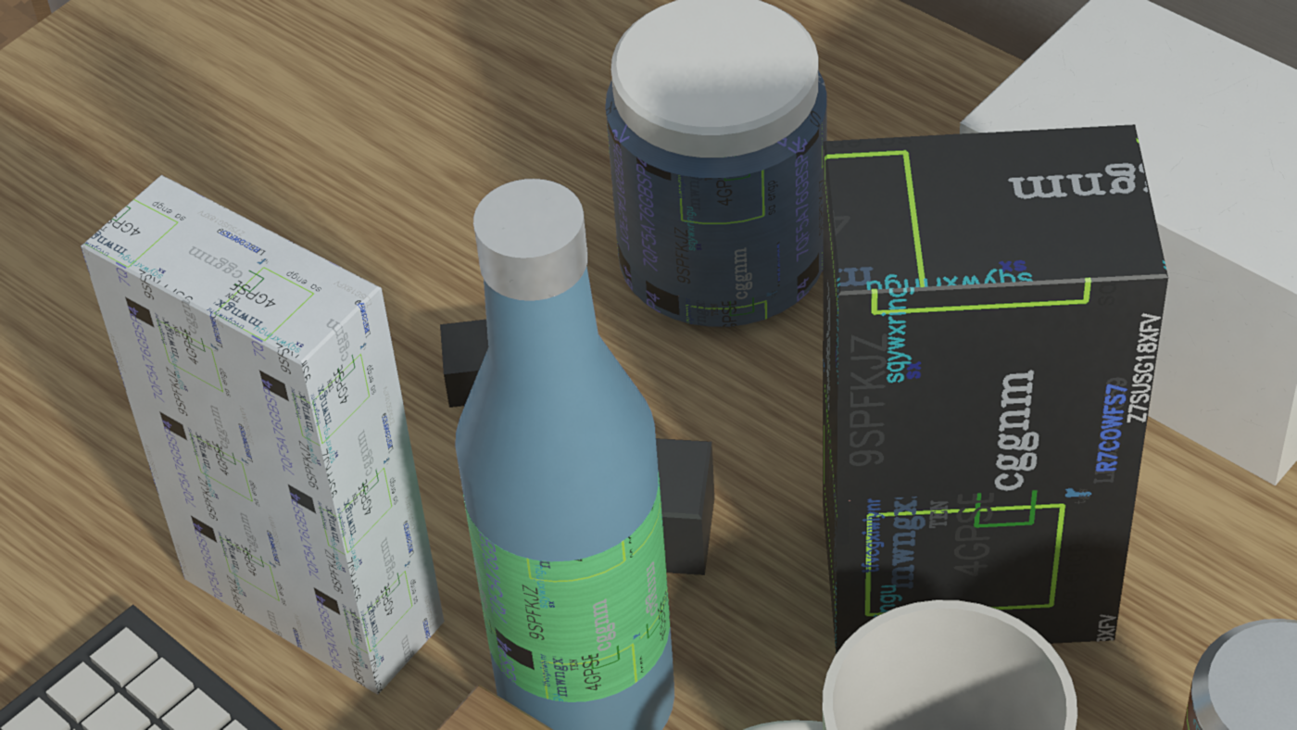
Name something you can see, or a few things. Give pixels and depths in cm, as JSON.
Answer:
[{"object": "jar", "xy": [717, 160], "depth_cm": 91.5}]

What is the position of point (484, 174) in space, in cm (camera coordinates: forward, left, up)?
(104.4, 6.6, 7.7)

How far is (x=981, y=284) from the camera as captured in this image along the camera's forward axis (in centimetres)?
74.4

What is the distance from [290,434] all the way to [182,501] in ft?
0.329

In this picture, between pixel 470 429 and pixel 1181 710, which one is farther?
pixel 1181 710

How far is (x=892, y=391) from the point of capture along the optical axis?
0.777 meters

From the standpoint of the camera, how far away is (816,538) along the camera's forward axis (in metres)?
0.915

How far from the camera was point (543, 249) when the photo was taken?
695 mm

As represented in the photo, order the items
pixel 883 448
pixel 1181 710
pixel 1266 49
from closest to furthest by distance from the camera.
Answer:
1. pixel 883 448
2. pixel 1181 710
3. pixel 1266 49

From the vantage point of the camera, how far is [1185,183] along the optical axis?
2.901ft

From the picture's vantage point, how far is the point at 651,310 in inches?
39.01

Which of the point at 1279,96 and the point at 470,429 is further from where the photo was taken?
the point at 1279,96

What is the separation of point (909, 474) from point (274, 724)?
0.229 m

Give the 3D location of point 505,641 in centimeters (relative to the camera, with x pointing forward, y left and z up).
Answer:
(81.6, 4.5, -8.7)

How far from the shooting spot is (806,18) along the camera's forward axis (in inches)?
43.19

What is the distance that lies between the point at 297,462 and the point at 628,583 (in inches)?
4.28

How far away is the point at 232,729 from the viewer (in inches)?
33.62

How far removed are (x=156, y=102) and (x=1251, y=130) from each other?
1.497 ft
